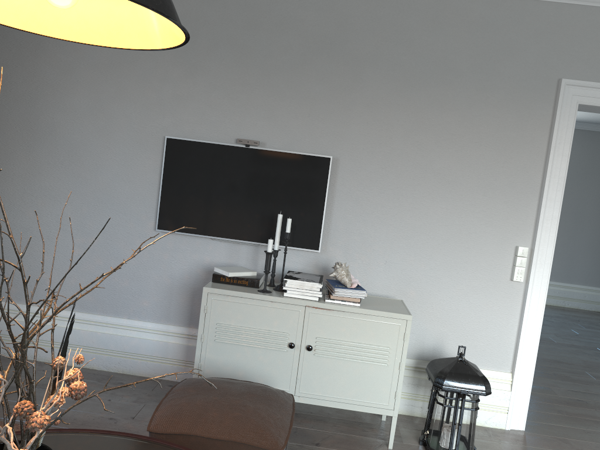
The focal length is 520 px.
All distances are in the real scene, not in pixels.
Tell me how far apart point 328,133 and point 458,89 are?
840 millimetres

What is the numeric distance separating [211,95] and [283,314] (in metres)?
1.46

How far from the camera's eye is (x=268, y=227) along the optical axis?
3.29 metres

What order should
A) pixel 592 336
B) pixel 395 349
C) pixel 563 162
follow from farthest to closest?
pixel 592 336 → pixel 563 162 → pixel 395 349

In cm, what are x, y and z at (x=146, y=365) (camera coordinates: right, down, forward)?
(-101, 94, 340)

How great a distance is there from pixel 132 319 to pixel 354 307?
154 centimetres

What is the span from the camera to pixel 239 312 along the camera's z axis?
2850mm

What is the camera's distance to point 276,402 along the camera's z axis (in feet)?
7.47

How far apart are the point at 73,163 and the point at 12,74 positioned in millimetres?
693

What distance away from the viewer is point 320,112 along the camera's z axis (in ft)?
10.7

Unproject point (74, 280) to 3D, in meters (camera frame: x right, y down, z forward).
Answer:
(-1.49, 0.39, 3.43)

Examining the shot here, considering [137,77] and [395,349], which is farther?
[137,77]

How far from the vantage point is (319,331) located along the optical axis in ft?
9.29

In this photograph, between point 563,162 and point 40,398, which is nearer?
point 40,398

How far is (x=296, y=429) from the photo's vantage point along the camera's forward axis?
2.94 meters

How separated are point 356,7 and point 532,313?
7.18ft

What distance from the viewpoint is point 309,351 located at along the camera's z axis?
2.84 meters

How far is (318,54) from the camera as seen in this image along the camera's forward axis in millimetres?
3230

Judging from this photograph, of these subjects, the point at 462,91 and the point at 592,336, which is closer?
the point at 462,91

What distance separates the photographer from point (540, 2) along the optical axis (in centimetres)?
313

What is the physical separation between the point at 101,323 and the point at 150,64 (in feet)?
5.62

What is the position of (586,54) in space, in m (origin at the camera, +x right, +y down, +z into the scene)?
(1.73, -1.01, 3.14)

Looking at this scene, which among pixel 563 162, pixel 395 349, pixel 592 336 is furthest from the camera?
pixel 592 336
